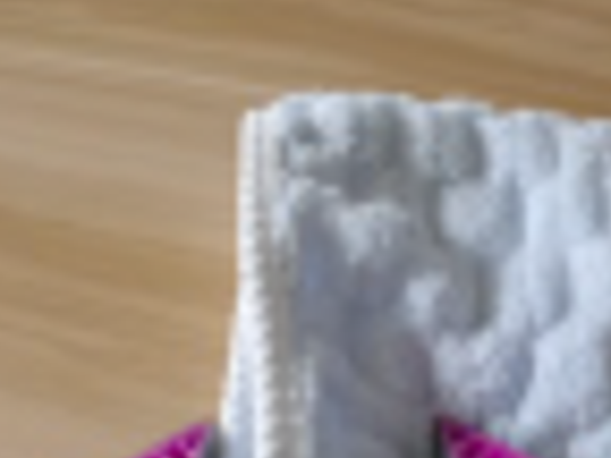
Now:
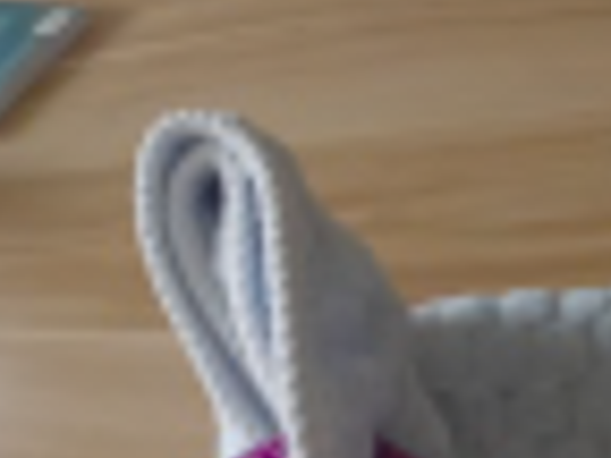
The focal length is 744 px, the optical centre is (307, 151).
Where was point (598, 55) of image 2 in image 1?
out of view
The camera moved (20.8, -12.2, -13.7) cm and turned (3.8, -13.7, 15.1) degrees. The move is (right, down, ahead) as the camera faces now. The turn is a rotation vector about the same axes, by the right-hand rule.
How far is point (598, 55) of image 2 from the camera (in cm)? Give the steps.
Match in image 1: out of view, so can't triangulate
Depth by eye ≈ 45.5 cm
